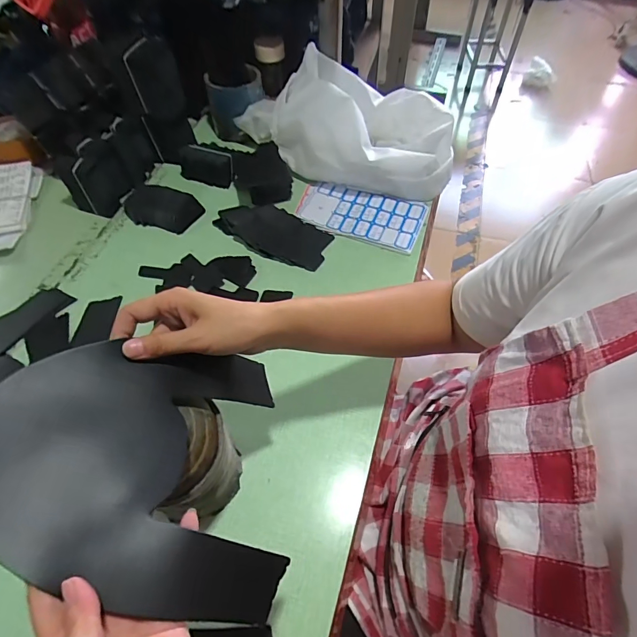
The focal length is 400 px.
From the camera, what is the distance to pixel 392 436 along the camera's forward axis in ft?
1.692

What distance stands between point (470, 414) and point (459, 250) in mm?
1689

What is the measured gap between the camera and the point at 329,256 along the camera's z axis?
2.175 feet

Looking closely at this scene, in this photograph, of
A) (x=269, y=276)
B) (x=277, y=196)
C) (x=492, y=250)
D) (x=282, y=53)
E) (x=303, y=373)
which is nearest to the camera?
(x=303, y=373)

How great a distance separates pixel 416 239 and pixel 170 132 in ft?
1.574

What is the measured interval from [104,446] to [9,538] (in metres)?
0.072

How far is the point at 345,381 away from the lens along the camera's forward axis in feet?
1.753

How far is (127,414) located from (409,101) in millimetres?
740

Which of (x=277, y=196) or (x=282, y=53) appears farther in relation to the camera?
(x=282, y=53)

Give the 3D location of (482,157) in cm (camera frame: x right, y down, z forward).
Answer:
(87.6, -85.4, 215.9)

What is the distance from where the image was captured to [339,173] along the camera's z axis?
718 millimetres

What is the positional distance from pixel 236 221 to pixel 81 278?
10.05 inches

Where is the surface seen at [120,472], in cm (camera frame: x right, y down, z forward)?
(-14.3, 11.2, 29.2)

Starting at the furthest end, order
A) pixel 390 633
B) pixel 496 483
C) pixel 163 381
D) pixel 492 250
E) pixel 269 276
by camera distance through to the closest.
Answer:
1. pixel 492 250
2. pixel 269 276
3. pixel 390 633
4. pixel 163 381
5. pixel 496 483

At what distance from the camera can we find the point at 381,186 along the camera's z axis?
72.0cm

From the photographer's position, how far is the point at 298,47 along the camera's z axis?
0.863 m

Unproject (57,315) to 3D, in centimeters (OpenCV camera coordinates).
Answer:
(-38.0, -0.4, 60.3)

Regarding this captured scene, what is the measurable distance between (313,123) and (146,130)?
30.3 centimetres

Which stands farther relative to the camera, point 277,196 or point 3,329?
point 277,196

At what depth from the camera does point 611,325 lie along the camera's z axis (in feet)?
0.669

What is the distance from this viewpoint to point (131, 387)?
0.324m

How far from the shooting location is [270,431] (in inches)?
19.49

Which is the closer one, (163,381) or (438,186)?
(163,381)
